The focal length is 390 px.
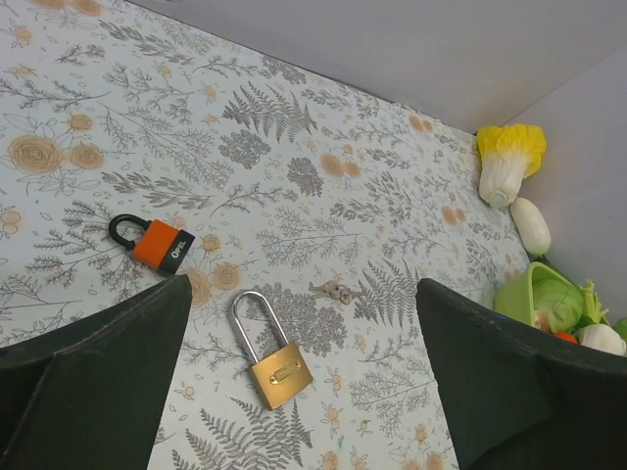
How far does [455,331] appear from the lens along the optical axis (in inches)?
4.34

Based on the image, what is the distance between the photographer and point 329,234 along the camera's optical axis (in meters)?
0.504

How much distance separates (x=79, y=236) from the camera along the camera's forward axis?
1.093 ft

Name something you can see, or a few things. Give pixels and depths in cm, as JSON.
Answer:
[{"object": "orange padlock", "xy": [155, 243], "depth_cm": 34.6}]

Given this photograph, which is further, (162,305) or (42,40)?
(42,40)

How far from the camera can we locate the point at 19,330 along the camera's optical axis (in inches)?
11.17

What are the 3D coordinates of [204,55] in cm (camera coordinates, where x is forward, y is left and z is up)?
(50.6, 13.5, 24.3)

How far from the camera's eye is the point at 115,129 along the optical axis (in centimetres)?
39.2

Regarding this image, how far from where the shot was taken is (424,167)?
0.707m

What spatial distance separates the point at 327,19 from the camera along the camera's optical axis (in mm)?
571

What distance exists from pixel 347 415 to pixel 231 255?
0.697 feet

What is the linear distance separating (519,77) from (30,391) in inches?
36.01

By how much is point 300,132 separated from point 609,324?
0.675 m

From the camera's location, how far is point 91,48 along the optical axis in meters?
0.414

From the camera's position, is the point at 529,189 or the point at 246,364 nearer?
the point at 246,364

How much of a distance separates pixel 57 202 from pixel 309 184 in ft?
0.960

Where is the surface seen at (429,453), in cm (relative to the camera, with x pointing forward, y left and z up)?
(45.3, -14.7, -25.6)

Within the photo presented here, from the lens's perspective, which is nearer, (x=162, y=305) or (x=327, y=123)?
(x=162, y=305)
